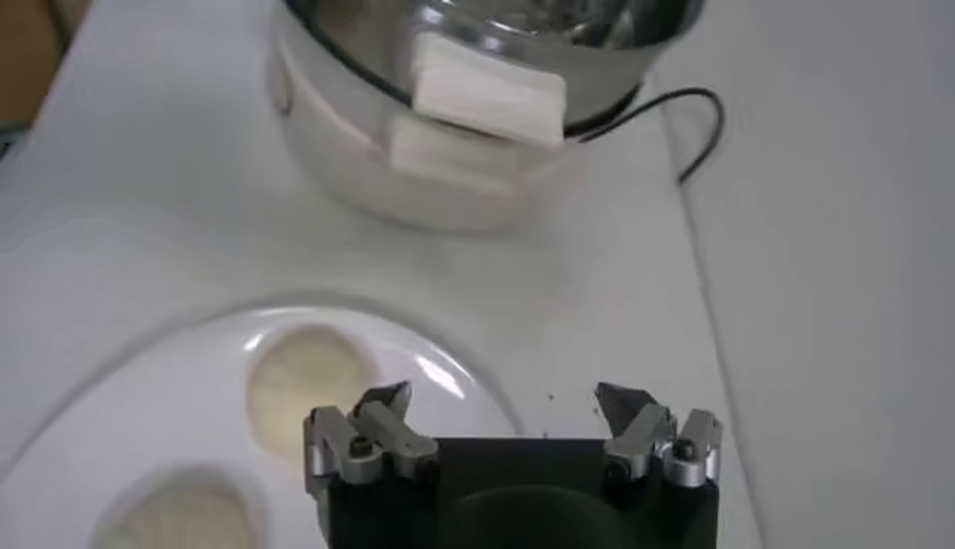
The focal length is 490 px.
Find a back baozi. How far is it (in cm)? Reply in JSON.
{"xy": [306, 388], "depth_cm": 34.4}
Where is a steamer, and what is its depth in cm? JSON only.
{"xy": [343, 137], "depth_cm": 37.9}
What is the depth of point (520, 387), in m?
0.397
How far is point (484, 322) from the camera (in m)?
0.406
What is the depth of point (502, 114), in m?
0.266
